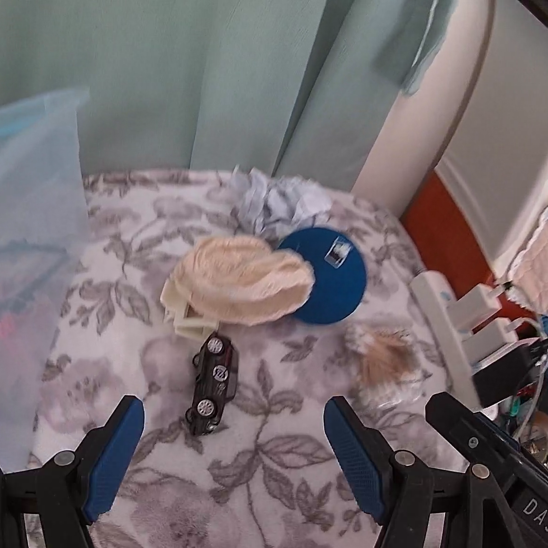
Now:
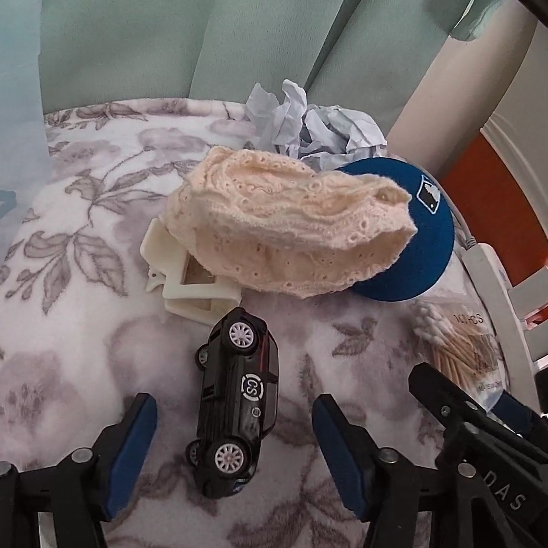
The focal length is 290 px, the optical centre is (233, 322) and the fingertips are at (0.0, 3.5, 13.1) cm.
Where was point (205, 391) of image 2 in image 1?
[196, 379]
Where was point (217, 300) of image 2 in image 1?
[206, 327]
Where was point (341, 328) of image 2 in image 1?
[288, 343]
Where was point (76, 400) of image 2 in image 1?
[121, 385]
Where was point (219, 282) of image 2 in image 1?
[205, 317]
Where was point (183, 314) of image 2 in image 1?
[186, 336]
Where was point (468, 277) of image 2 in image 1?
[413, 299]
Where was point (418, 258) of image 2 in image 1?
[330, 297]
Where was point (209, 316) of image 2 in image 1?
[201, 337]
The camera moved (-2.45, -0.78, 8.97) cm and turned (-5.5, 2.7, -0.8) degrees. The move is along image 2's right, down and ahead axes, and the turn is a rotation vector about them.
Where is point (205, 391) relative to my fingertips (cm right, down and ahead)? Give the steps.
Match in image 1: (196, 379)
Lens distortion: small
Corrected for the turn = (196, 379) rotated by (5.5, -2.7, 0.8) degrees = (182, 350)
Disparity in y = 350 − 391 = -41 px
Pixels from centre = 350 − 322 = 28 px
Depth = (focal length × move down − pixels from centre × move ahead) / disparity = (290 × (-0.78) − 28 × 8.97) / (-41) = (-226.2 − 251.16) / (-41) = -477.36 / (-41) = 11.6 cm
Right of the camera = (x − centre x) × depth / focal length = (205 − 233) × 11.6 / 290 = -1.1 cm
Down from the camera = (y − centre y) × depth / focal length = (391 − 322) × 11.6 / 290 = 2.8 cm
Offset = (right, down, depth) − fingertips = (-1.1, 2.8, 11.6) − (0.0, 3.5, 13.1) = (-1.1, -0.7, -1.5) cm
Between the fingers? maybe
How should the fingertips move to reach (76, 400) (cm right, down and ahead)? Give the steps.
Match in image 1: (121, 385)
Lens distortion: too large to triangulate
Estimated depth ≈ 11.2 cm
Right of the camera ≈ -7.0 cm
Down from the camera ≈ 3.4 cm
Offset = (right, down, depth) − fingertips = (-7.0, 3.4, 11.2) − (0.0, 3.5, 13.1) = (-7.0, -0.1, -1.9) cm
Between the fingers? no
